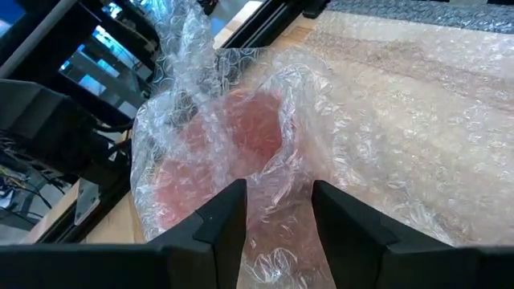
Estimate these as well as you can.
the bubble wrap located at (381, 120) L/R = right
depth at the bubble wrap located at (381, 120) = 202 mm
tool-frame up/down offset to the bubble wrap located at (381, 120) = 6 mm up
